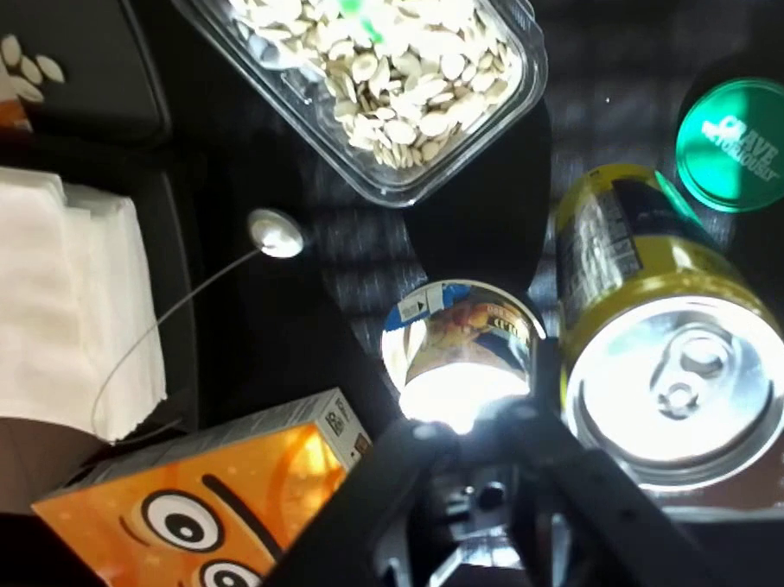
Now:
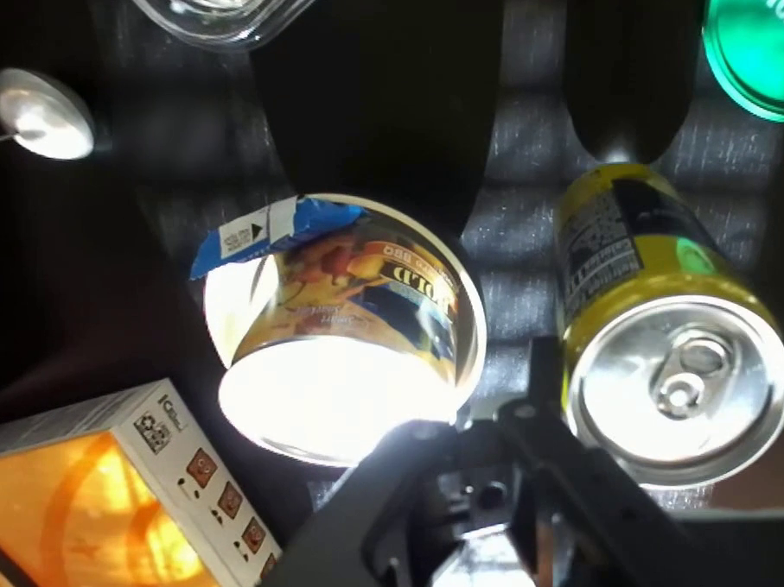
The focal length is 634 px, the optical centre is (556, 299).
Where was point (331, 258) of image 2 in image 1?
[458, 316]
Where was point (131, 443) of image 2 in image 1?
[326, 430]
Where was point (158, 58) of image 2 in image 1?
[339, 193]
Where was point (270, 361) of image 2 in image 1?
[431, 378]
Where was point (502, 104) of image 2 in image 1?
[552, 208]
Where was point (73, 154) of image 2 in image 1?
[291, 254]
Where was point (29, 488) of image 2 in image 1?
[262, 460]
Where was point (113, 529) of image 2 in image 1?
[313, 485]
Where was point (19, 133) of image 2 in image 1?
[264, 246]
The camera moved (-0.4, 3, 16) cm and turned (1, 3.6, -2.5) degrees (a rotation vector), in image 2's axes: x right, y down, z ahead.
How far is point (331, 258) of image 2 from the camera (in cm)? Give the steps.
In image 1: (458, 316)
Lens distortion: small
Without the rotation = (458, 316) rotated by (-1, -3.6, 2.5) degrees = (416, 322)
Disparity in x = 416 − 331 = 85 px
Pixels from centre = 416 − 556 = -140 px
Depth = (focal length × move right − pixels from centre × move ahead) / disparity = (634 × (-0.4) − (-140) × 16) / 85 = (-253.6 − (-2240)) / 85 = 1986.4 / 85 = 23.4 cm
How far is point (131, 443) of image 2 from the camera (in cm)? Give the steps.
In image 1: (326, 430)
Lens distortion: small
Without the rotation = (326, 430) rotated by (-1, -3.6, 2.5) degrees = (273, 434)
Disparity in x = 273 − 131 = 142 px
Pixels from centre = 273 − 556 = -283 px
Depth = (focal length × move right − pixels from centre × move ahead) / disparity = (634 × (-0.4) − (-283) × 16) / 142 = (-253.6 − (-4528)) / 142 = 4274.4 / 142 = 30.1 cm
